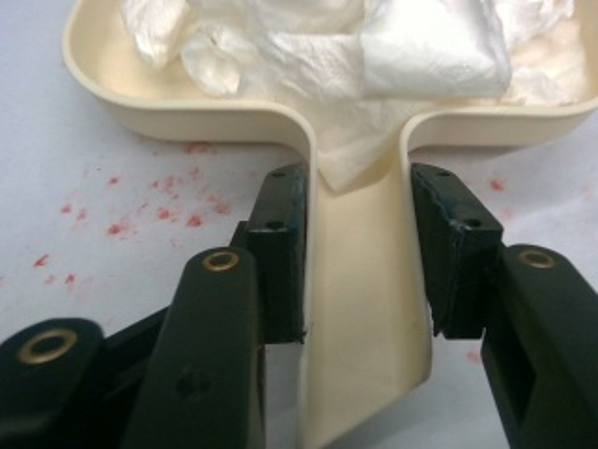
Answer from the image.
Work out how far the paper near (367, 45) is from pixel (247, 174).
6.1 cm.
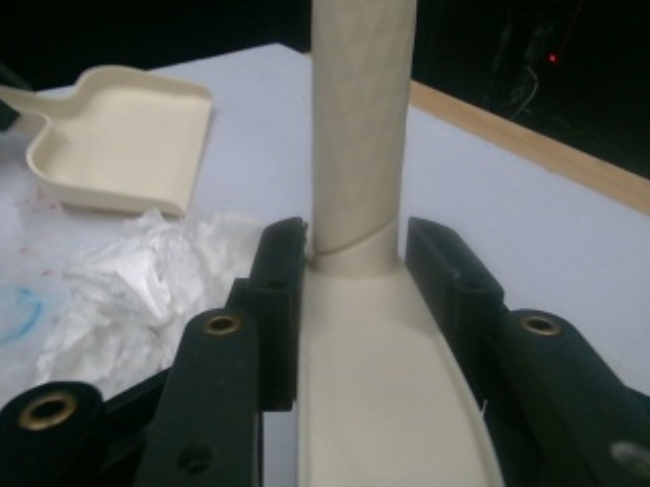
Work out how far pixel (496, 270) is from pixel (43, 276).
26.7 cm.
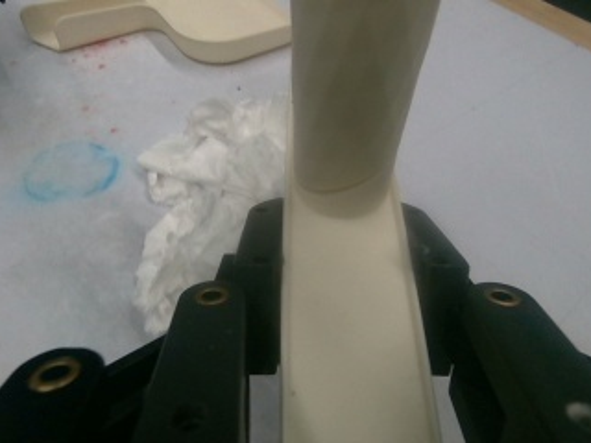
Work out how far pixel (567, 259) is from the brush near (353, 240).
17.0 cm.
